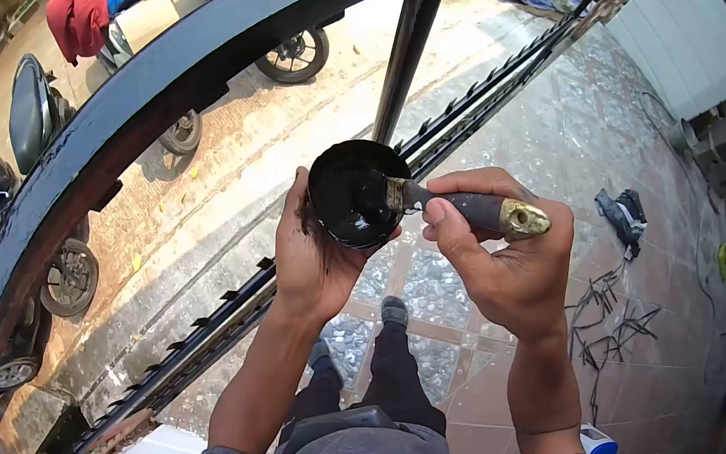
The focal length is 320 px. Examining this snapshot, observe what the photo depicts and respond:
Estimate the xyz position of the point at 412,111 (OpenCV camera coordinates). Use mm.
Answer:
(272, -637, 1671)

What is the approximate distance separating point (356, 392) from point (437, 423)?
28.57 inches

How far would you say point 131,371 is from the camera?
1.301 metres

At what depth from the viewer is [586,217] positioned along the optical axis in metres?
1.377

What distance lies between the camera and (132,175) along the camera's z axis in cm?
151.2

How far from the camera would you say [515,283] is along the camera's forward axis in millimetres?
162

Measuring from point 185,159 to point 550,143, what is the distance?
2.104 m

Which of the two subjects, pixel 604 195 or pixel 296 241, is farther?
pixel 604 195

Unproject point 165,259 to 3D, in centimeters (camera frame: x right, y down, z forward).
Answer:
(-105.9, 17.2, 147.8)

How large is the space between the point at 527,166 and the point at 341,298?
5.232 ft

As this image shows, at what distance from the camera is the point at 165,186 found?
5.191 ft

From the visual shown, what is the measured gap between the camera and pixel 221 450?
255mm

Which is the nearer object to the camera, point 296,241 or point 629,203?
point 296,241

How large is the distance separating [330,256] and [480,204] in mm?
157

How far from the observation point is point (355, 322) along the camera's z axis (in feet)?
4.418

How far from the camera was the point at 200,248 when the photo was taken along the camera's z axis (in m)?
1.498

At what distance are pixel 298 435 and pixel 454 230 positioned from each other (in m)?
0.456

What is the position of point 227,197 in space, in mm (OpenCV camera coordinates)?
(-714, -156, 1571)

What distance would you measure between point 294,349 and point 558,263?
0.226 metres

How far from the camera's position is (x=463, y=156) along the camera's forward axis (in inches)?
63.03
